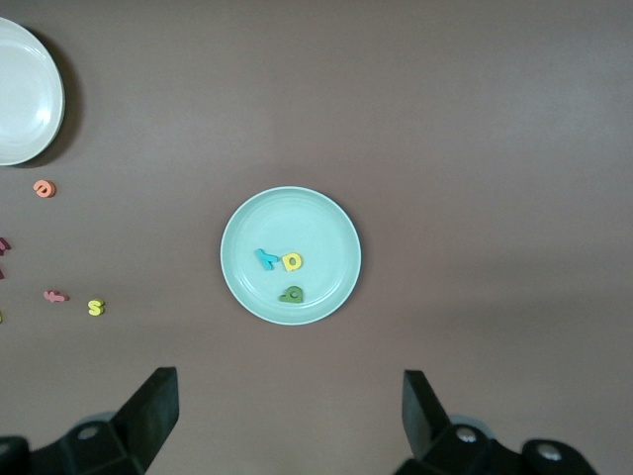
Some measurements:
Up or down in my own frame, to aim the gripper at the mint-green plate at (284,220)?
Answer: Move the gripper up.
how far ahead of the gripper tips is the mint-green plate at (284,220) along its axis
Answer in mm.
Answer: 395 millimeters from the fingertips.
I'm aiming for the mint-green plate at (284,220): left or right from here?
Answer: Left, no doubt.
